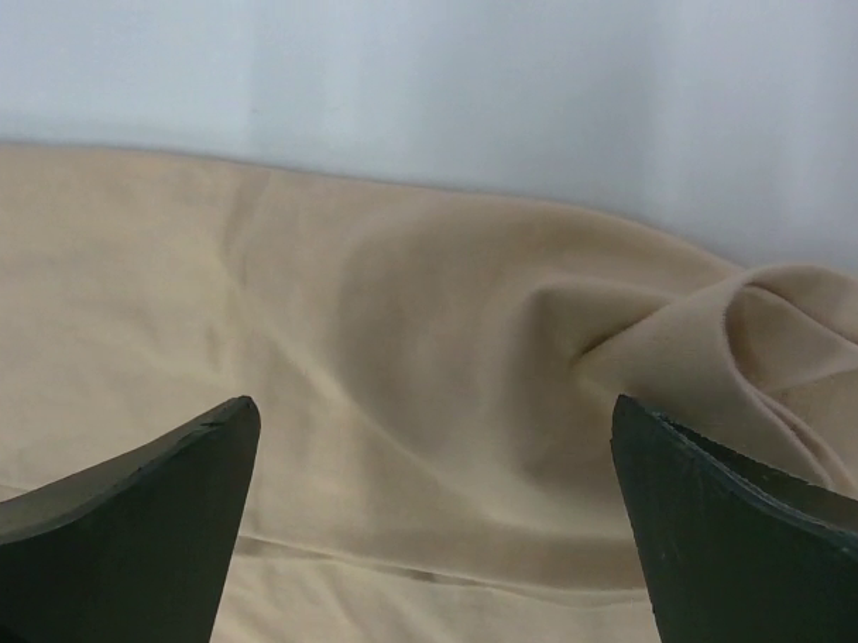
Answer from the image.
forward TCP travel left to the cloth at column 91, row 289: 59 mm
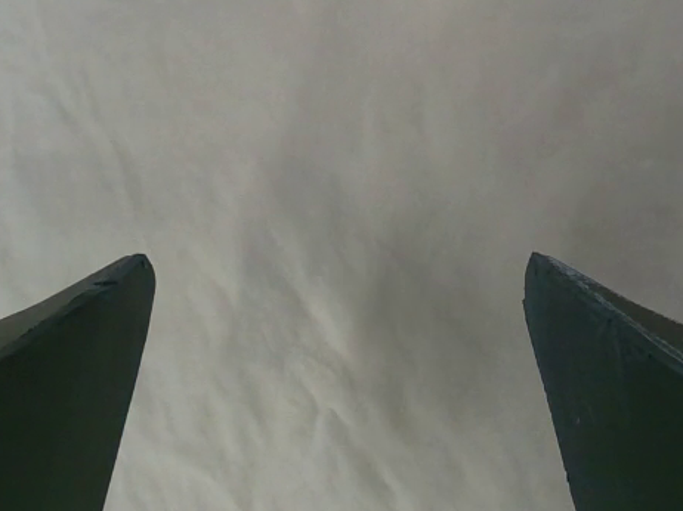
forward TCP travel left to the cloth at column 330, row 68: 77 mm
